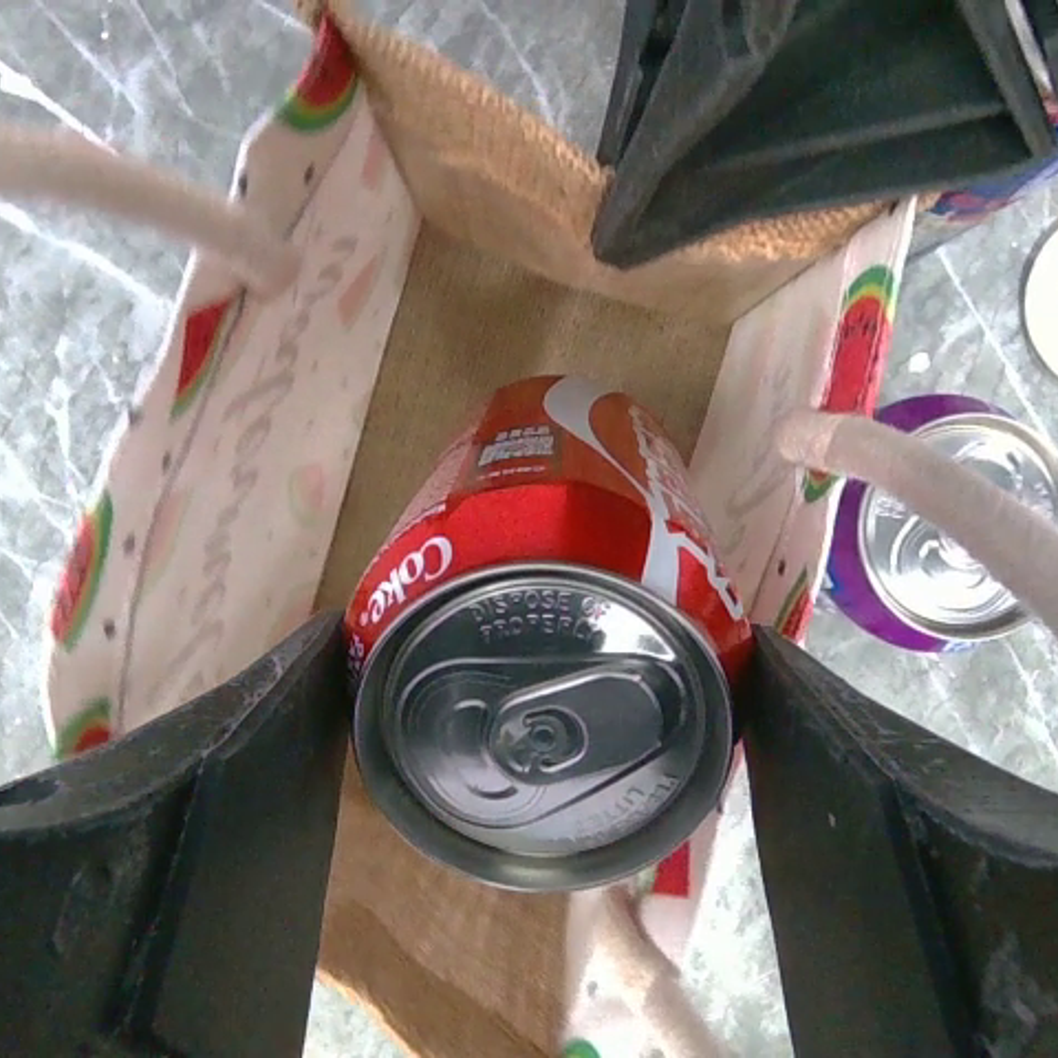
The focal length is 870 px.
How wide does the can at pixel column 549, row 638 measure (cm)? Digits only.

6.0

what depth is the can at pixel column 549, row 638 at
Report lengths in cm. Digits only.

11.7

